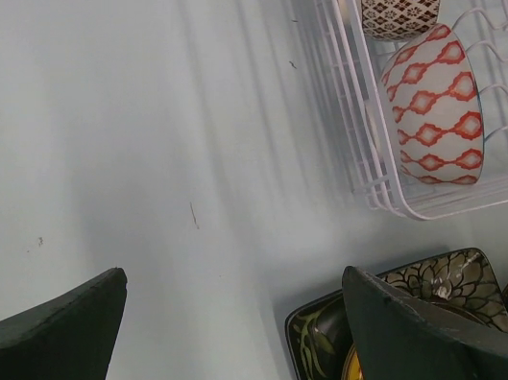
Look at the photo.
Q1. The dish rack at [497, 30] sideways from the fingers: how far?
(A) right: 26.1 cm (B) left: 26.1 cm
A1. A

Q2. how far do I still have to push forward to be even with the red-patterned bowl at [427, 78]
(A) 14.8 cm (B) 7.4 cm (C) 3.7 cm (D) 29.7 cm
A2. A

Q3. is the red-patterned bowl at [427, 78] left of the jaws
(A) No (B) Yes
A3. A

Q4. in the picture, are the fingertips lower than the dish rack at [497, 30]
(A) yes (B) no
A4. A

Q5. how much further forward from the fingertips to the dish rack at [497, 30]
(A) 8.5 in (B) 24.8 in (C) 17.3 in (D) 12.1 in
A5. D

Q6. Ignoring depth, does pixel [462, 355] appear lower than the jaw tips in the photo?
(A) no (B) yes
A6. B

